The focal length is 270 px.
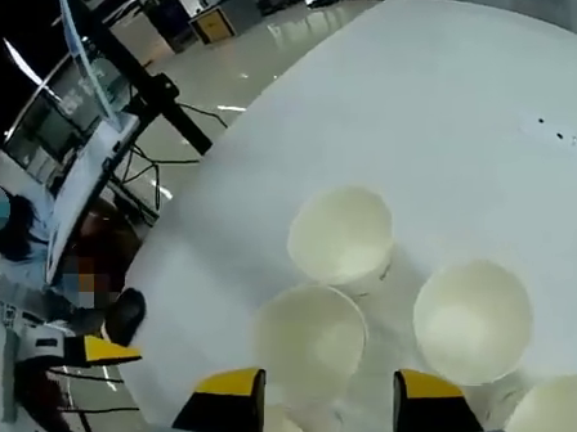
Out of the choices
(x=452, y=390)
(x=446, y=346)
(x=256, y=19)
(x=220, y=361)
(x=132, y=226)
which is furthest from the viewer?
(x=256, y=19)

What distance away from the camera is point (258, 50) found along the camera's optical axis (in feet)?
8.618

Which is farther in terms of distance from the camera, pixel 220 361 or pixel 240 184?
pixel 240 184

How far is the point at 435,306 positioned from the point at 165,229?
39.5 cm

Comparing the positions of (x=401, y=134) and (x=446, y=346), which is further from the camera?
(x=401, y=134)

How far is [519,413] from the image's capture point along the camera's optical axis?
0.235ft

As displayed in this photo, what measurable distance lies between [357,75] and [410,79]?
94 mm

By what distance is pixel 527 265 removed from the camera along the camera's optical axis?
0.544 ft

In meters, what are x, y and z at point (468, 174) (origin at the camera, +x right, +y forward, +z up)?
(0.186, 0.237, 0.049)

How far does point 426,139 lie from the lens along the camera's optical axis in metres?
0.281

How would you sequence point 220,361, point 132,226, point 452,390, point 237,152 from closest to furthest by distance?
point 452,390 < point 220,361 < point 237,152 < point 132,226

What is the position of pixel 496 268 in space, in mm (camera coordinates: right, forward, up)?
(117, 118, -28)

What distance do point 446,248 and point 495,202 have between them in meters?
0.076

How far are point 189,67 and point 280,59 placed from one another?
2215 millimetres

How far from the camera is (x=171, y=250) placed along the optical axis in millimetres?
371

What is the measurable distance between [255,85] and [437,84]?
2.035m

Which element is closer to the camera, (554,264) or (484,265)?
(484,265)

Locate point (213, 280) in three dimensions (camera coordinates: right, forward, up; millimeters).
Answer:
(-91, 306, -75)

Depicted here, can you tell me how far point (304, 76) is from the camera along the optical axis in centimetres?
47.6

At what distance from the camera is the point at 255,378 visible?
9.0cm

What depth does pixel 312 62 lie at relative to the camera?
0.500 m

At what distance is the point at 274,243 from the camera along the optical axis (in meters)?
0.294

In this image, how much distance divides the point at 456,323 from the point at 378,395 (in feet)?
0.344
